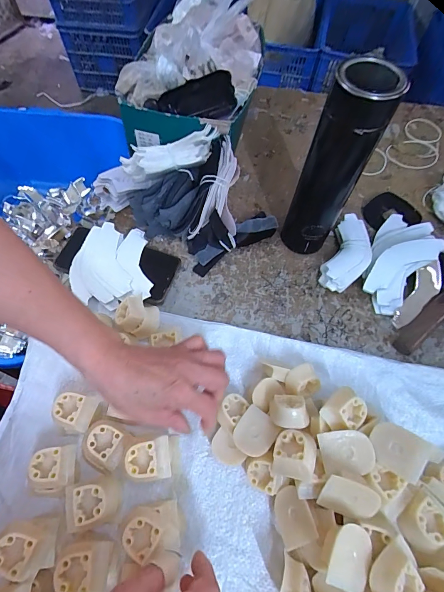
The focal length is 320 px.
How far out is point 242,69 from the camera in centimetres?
52.0

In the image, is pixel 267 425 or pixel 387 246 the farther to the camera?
pixel 387 246

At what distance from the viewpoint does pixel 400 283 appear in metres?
0.439

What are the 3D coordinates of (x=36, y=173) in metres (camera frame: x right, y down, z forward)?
(-0.494, -0.325, 0.848)

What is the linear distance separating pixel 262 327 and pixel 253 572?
25.3 centimetres

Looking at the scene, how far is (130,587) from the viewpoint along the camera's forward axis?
0.212 m

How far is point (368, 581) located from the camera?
255 mm

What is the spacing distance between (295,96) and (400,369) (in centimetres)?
56.5

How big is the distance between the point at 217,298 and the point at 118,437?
0.684 feet

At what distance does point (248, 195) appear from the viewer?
0.537 metres

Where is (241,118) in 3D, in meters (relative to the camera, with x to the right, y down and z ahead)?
(0.028, -0.259, 0.486)

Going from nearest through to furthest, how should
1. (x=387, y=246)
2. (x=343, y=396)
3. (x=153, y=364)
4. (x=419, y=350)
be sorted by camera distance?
(x=153, y=364) < (x=343, y=396) < (x=419, y=350) < (x=387, y=246)

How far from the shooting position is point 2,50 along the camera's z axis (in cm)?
187.9

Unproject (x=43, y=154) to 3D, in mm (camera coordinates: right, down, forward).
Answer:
(-460, -362, 821)

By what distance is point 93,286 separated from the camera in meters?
0.413

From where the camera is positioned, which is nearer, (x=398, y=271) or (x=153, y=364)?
(x=153, y=364)

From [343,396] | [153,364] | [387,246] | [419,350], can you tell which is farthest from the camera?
[387,246]

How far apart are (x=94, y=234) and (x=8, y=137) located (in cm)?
57.8

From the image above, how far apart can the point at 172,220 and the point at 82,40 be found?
1774 millimetres

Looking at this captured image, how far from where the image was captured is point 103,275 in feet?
1.393

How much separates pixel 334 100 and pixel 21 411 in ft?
1.511

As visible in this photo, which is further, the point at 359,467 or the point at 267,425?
the point at 267,425

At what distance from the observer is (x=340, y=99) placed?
31.4 cm
